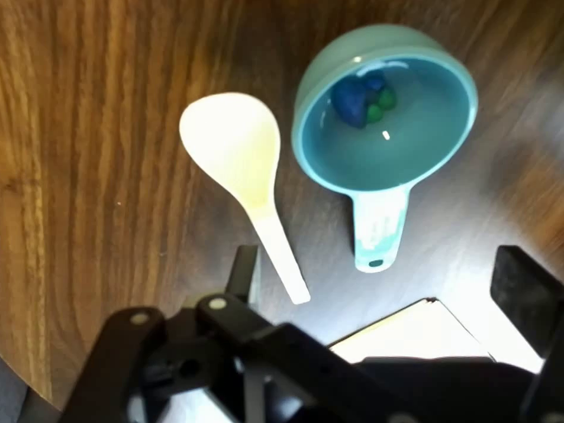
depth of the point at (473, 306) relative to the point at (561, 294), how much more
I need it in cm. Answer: 16.5 cm
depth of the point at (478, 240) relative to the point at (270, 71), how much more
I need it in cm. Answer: 7.8 cm
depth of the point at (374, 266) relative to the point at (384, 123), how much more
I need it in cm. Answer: 7.3 cm
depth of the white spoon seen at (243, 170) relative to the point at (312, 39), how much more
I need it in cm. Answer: 2.5 cm
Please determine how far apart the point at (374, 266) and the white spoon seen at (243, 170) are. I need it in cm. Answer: 9.9 cm
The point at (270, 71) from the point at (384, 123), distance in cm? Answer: 4.8 cm
